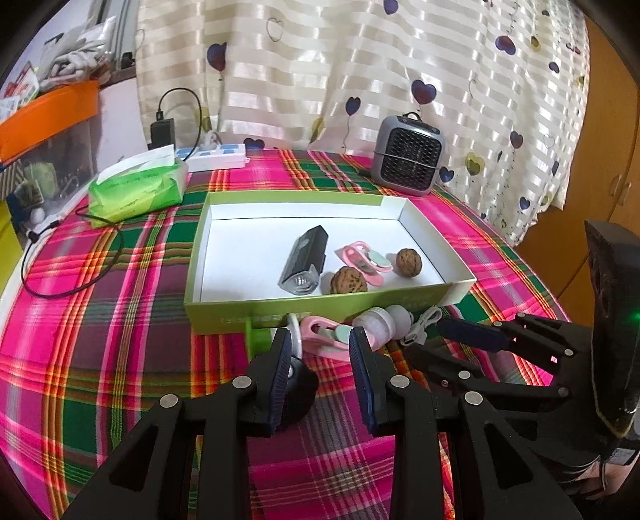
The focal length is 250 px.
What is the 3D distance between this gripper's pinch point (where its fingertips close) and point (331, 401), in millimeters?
48

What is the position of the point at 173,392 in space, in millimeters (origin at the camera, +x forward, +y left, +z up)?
(121, 92, -76)

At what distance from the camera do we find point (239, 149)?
383 millimetres

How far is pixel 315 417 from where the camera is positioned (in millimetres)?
130

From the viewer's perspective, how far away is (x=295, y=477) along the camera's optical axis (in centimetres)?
10.1

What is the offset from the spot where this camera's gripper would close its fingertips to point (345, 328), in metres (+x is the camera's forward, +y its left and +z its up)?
(0.025, -0.016, -0.002)

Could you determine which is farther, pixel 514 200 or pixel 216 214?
pixel 514 200

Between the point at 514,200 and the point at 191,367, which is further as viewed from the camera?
the point at 514,200

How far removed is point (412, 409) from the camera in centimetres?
6.3

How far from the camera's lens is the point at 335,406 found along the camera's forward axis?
0.14m

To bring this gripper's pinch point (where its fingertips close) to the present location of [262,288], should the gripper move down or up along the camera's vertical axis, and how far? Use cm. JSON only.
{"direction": "up", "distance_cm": 2.1}

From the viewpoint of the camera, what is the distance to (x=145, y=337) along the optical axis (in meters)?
0.14

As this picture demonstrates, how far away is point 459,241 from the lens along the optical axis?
31.8 cm

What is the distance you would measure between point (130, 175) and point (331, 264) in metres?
0.28

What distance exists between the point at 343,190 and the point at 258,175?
138 mm

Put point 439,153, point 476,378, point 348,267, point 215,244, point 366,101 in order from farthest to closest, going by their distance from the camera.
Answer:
point 366,101 → point 439,153 → point 215,244 → point 348,267 → point 476,378

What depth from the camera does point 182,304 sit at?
0.17m

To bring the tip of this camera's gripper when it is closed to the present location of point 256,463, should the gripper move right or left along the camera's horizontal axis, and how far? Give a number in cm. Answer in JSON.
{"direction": "left", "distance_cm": 3.5}

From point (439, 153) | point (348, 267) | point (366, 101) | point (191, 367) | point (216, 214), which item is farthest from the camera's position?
point (366, 101)

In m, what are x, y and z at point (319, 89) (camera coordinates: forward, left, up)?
(0.401, 0.002, 0.370)

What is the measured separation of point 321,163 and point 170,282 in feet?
1.23

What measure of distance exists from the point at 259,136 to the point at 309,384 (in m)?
0.49

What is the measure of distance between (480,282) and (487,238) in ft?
0.50

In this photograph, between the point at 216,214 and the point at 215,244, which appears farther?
the point at 216,214

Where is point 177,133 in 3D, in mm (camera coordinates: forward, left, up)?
(373, 283, 274)

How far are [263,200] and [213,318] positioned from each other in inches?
5.94

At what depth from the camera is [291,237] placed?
24.9 cm
